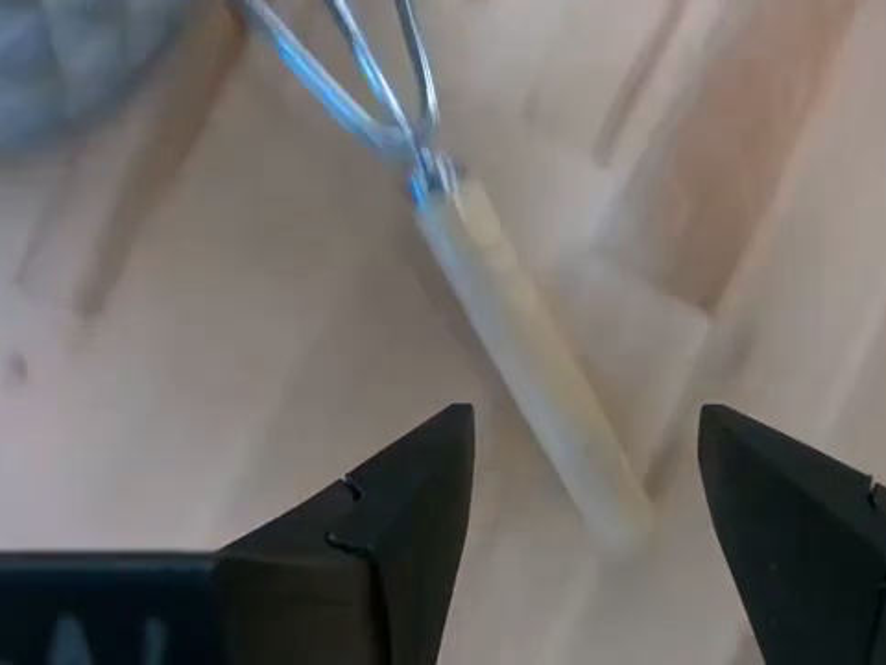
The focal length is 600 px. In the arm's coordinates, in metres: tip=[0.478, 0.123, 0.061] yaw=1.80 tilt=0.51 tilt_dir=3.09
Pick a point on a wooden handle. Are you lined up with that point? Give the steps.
Wooden handle: pixel (523, 340)
Spot straight below the gripper: (557, 438)
Gap right in the image ≈ -0.009 m
Gap up in the image ≈ 0.023 m
Image right, in the arm's axes = (cos(yaw), sin(yaw)) = (cos(1.80), sin(1.80)) = (-0.227, 0.974)
Image up, in the arm's axes = (-sin(yaw), cos(yaw)) = (-0.974, -0.227)
Move = gap right * image right + gap up * image up = -0.009 * (-0.227, 0.974) + 0.023 * (-0.974, -0.227) = (-0.020, -0.014) m
New position = tip + move = (0.478, 0.123) + (-0.020, -0.014) = (0.458, 0.109) m
Length of the move = sqrt((-0.020)^2 + (-0.014)^2) = 0.024 m
Lined up (within 0.02 m)? 0.024 >= 0.02, so no
